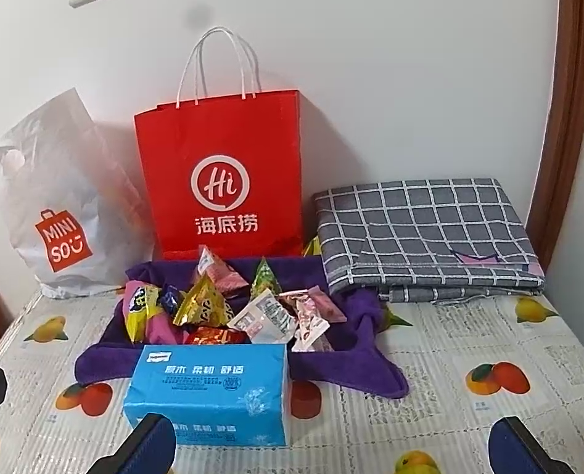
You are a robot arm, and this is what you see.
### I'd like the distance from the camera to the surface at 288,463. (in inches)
11.8in

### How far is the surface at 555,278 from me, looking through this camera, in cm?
62.6cm

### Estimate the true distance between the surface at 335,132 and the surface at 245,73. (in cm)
17.6cm

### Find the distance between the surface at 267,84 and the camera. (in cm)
57.2cm

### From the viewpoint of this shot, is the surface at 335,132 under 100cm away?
yes

